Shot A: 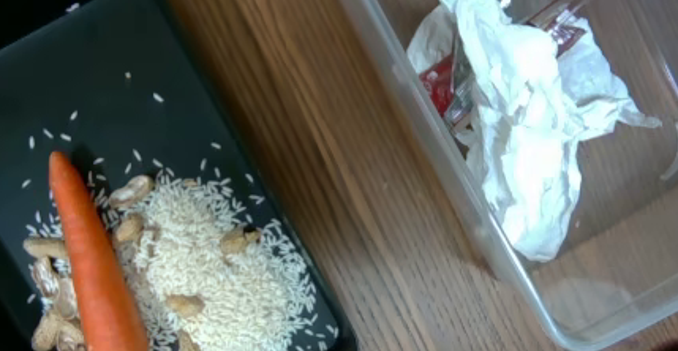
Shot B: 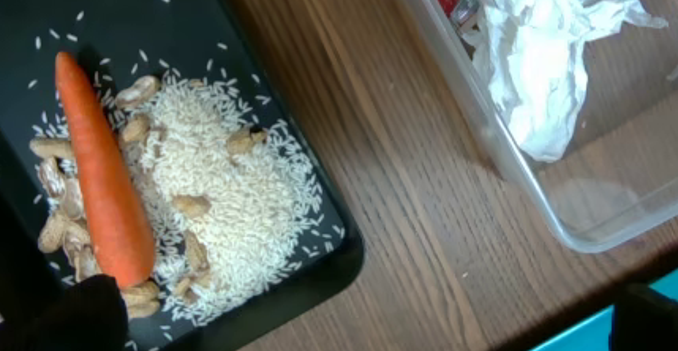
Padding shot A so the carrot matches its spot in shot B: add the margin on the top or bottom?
bottom

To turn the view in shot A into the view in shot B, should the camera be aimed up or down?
down

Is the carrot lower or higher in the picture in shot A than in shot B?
lower

